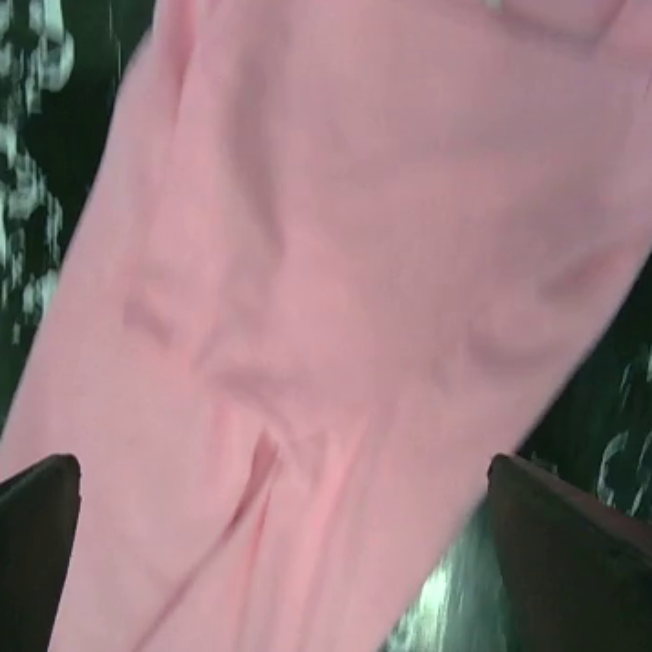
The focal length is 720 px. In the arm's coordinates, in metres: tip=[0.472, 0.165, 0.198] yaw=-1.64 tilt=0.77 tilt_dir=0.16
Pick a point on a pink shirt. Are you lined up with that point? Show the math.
Pink shirt: at (391, 245)
Going straight down, the gripper lands at: (370, 373)
Error right in the picture ≈ 0.009 m
Error up in the picture ≈ 0.056 m
Picture right, in the arm's axes = (cos(yaw), sin(yaw)) = (cos(-1.64), sin(-1.64)) = (-0.069, -0.998)
Picture up, in the arm's axes = (-sin(yaw), cos(yaw)) = (0.998, -0.069)
Move = error right × picture right + error up × picture up = 0.009 × (-0.069, -0.998) + 0.056 × (0.998, -0.069) = (0.055, -0.013) m
Target = tip + move = (0.472, 0.165) + (0.055, -0.013) = (0.527, 0.152) m
Length of the move = √(0.055² + (-0.013)²) = 0.057 m
Lined up (within 0.02 m)? 0.057 ≥ 0.02, so no
